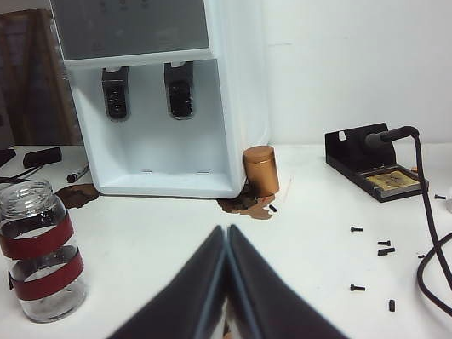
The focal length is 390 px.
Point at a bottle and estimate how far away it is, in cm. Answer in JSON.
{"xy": [38, 245], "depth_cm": 35.1}
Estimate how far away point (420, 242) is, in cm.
43.6
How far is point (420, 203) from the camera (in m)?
0.510
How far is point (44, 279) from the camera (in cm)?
36.0
